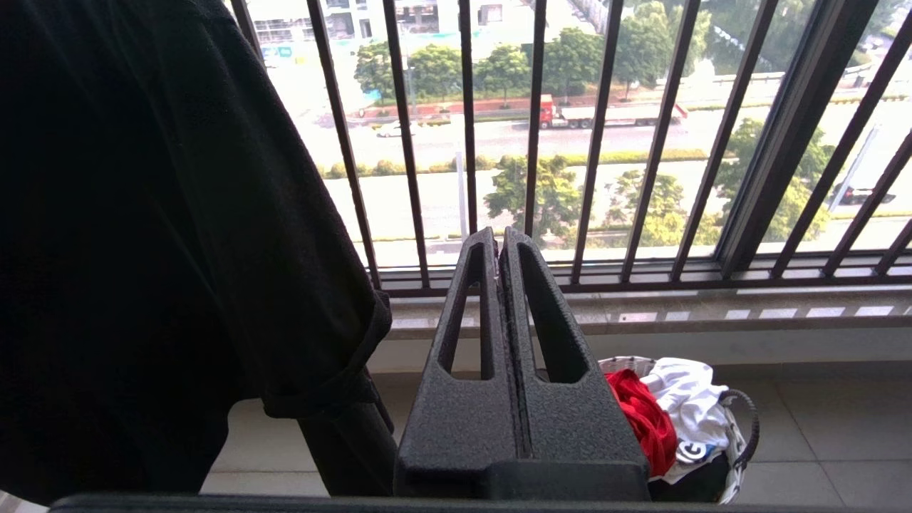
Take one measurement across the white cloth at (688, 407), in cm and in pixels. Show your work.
Physical size ≈ 20.5 cm
Edge pixels: (678, 358), (701, 466)
Size in pixels = √((701 − 678)² + (466 − 358)²) = 110 px
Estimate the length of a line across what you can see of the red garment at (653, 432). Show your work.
Physical size ≈ 19.4 cm
Edge pixels: (625, 370), (669, 467)
Size in pixels = √((669 − 625)² + (467 − 370)²) = 107 px
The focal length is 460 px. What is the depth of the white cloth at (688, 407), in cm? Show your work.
Distance = focal length × physical size ÷ size in pixels = 460 × 20.5 ÷ 110 = 85.7 cm
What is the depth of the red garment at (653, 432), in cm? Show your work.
Distance = focal length × physical size ÷ size in pixels = 460 × 19.4 ÷ 107 = 83.4 cm
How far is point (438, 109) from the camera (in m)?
0.885
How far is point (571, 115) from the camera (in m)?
0.895
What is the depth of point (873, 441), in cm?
114.1
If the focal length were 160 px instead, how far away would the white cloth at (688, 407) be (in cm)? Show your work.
Distance = focal length × physical size ÷ size in pixels = 160 × 20.5 ÷ 110 = 29.8 cm
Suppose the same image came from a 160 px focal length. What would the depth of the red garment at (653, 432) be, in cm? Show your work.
Distance = focal length × physical size ÷ size in pixels = 160 × 19.4 ÷ 107 = 29.0 cm
